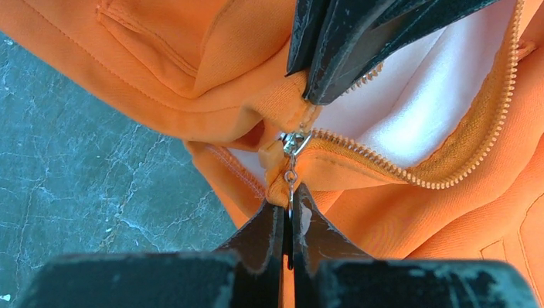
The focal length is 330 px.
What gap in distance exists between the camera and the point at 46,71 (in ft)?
0.805

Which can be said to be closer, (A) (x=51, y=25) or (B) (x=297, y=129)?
(B) (x=297, y=129)

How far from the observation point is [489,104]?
13.8cm

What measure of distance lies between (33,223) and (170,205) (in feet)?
0.322

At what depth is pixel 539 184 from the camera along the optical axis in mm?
169

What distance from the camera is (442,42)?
0.149m

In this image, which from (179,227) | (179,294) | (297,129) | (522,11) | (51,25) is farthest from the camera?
(179,227)

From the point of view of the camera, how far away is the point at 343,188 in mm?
143

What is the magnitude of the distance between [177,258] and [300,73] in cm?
7.7

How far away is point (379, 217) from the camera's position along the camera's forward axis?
0.186 m

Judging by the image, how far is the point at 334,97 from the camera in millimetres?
106

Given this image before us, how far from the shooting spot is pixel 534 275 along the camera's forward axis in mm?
185

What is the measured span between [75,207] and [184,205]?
7.7 centimetres

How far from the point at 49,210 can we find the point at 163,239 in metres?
0.084

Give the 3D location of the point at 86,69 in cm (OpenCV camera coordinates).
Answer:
(-9.3, -4.3, 17.3)

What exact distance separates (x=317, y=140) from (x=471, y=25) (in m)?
0.095

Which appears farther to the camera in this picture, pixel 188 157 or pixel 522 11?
pixel 188 157

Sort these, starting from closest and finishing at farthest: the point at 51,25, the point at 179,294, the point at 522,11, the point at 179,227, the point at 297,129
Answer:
the point at 179,294 → the point at 297,129 → the point at 522,11 → the point at 51,25 → the point at 179,227

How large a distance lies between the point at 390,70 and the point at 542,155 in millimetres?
95

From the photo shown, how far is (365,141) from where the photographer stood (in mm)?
148

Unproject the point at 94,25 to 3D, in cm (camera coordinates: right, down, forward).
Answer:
(-8.9, -6.5, 17.2)

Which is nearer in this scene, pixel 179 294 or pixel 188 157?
pixel 179 294

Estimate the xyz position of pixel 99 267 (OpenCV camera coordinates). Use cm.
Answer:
(-1.7, 1.1, 3.5)
